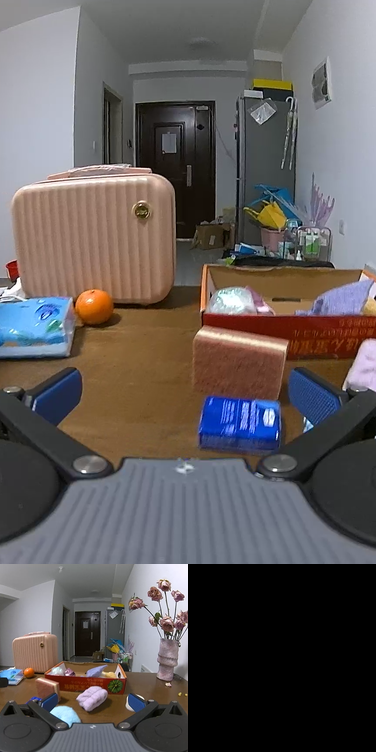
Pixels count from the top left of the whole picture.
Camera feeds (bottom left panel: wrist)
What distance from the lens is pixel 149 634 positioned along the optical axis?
49.41 inches

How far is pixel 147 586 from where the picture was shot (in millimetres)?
1138

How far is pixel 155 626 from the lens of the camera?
57.0 centimetres

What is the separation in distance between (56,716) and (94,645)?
15.448 feet

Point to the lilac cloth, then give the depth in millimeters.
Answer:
[92,697], 297 millimeters

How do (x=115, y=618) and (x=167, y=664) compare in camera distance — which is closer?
(x=167, y=664)

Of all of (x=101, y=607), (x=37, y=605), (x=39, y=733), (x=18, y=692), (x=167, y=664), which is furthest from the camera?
(x=101, y=607)

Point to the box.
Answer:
[87,684]

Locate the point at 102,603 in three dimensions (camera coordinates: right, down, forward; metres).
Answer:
(0.391, -2.480, 4.410)

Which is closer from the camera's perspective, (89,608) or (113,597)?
(113,597)

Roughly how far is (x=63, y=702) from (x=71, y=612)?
14.779 ft

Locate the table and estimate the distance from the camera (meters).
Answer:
(143, 684), 0.487 meters

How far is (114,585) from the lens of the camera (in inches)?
107.16

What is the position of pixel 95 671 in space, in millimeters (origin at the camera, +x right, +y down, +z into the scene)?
(6, 49, 391)

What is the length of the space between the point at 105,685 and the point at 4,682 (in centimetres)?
32.8

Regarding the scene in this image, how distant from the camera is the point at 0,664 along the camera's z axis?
9.882ft

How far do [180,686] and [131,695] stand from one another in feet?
1.771

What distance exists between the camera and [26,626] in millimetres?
2665

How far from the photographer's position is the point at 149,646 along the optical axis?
1.288 metres

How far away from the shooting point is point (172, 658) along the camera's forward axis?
18.67 inches
